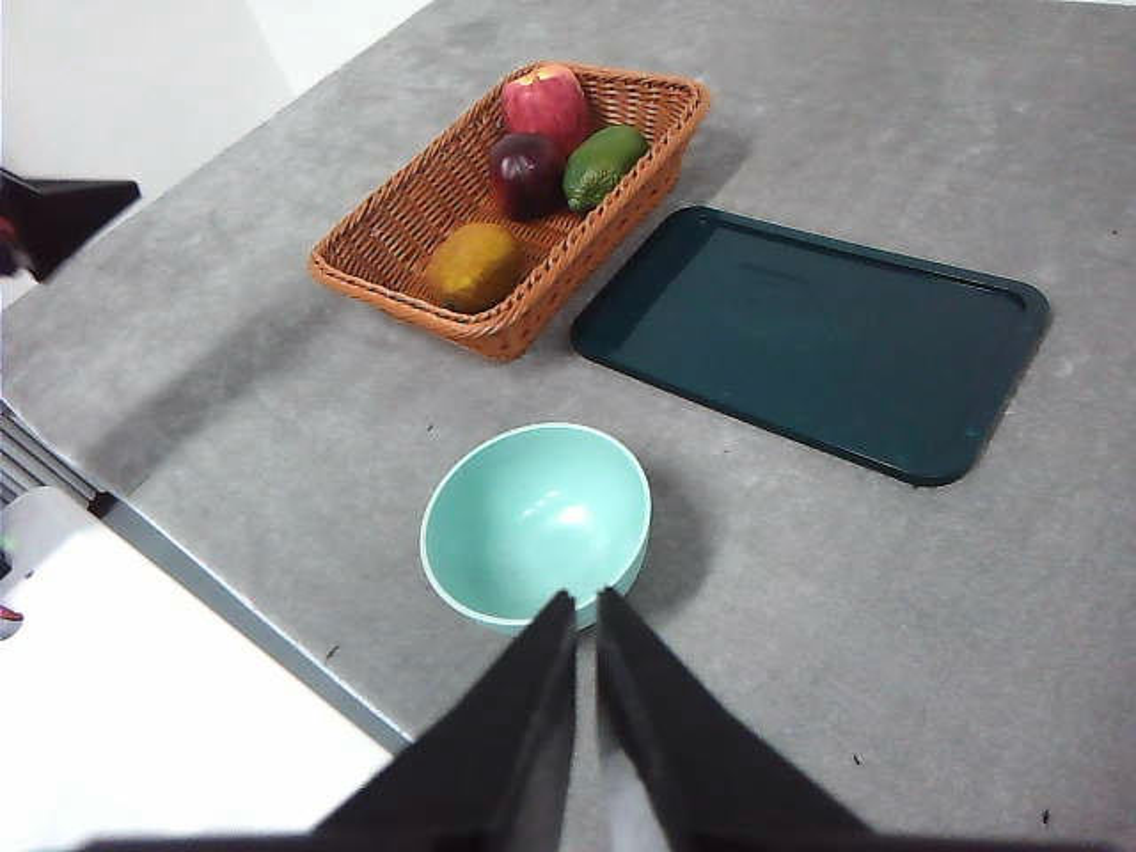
### Relative to the tray at x=874, y=355, tell me if the green fruit at x=609, y=151 is right or left in the image.
left

### If the robot picked up the tray at x=874, y=355, would it need to carry it left or right to reach the red apple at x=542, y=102?
left

### To move the large mint-teal round bowl at x=542, y=513 onto the spot where the tray at x=874, y=355 is, which way and how far in camera left/right, up/down and forward/back? Round it.
right 20 cm, up 9 cm, forward 3 cm

### Tell me whether the basket at x=373, y=258 is left or right of the tray at x=874, y=355 in the image.
left

### In the displayed image, does the red apple lie down or up relative to the large mint-teal round bowl at x=542, y=513?
up

